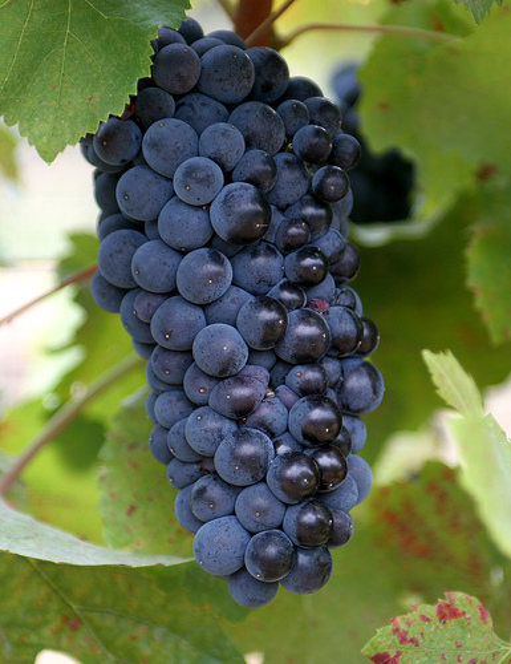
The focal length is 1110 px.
Depth estimate for the dark purple grape at [240, 214], please. I need it in mm. Format: JSON
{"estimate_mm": 265}
For this image, determine the depth of the grape cluster at [242, 306]. I need it in mm. Format: JSON
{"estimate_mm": 271}
Can you tell how far point [291, 326] is from the camera (mm)? Format: JSON
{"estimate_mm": 270}
Give me the range from the camera to point [498, 29]. I need it in mm. Format: JSON
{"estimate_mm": 363}
dist the dark purple grape at [240, 214] to the grape cluster at [242, 306] (mm)? Format: JSON
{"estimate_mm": 23}
Depth reading at point [501, 12] (mm)? Format: JSON
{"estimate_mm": 364}
